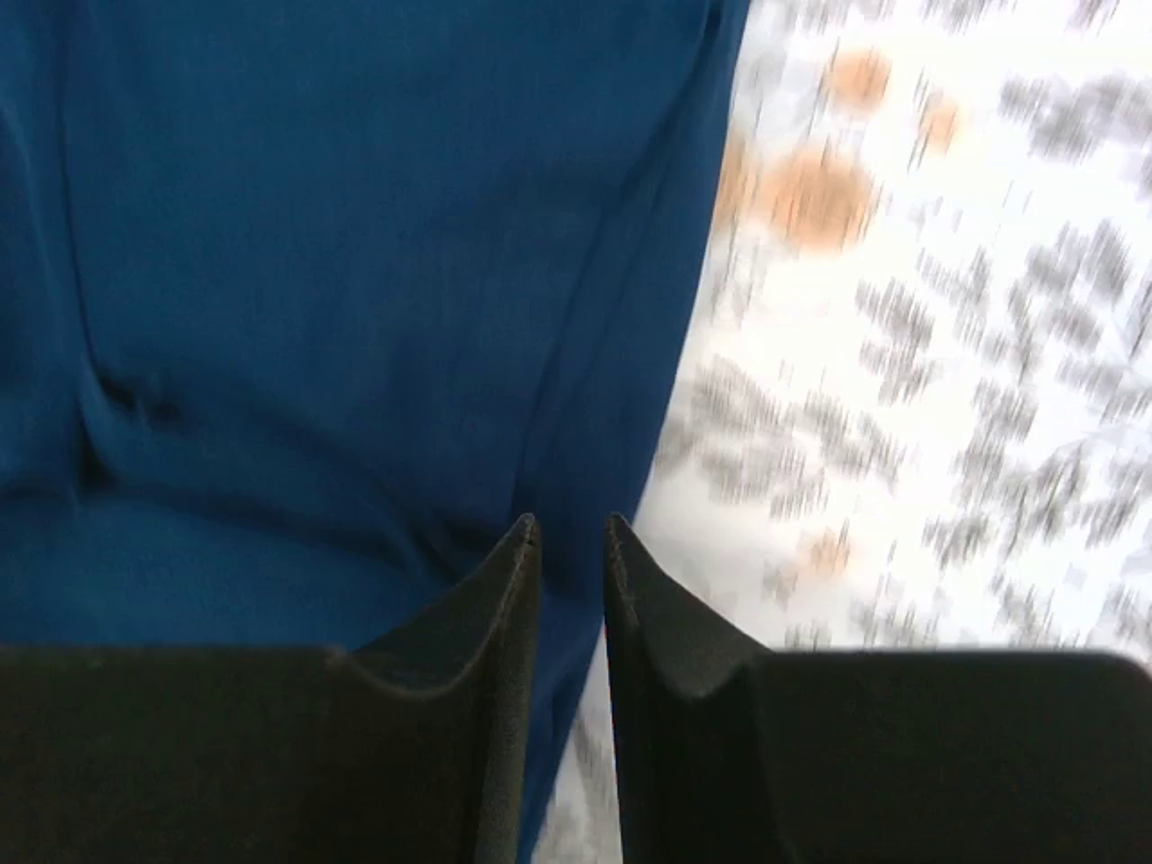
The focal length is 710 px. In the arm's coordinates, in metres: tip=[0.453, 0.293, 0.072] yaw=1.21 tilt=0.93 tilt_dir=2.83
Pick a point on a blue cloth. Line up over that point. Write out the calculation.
Blue cloth: at (350, 265)
Spot straight below the gripper: (584, 519)
Offset right in the image ≈ -0.065 m
Offset up in the image ≈ 0.071 m
Image right, in the arm's axes = (cos(yaw), sin(yaw)) = (cos(1.21), sin(1.21)) = (0.353, 0.936)
Image up, in the arm's axes = (-sin(yaw), cos(yaw)) = (-0.936, 0.353)
Move = offset right × image right + offset up × image up = -0.065 × (0.353, 0.936) + 0.071 × (-0.936, 0.353) = (-0.089, -0.036) m
Goal = tip + move = (0.453, 0.293) + (-0.089, -0.036) = (0.364, 0.257) m
Length of the move = √((-0.089)² + (-0.036)²) = 0.096 m
Lined up already (within 0.02 m)? 0.096 ≥ 0.02, so no
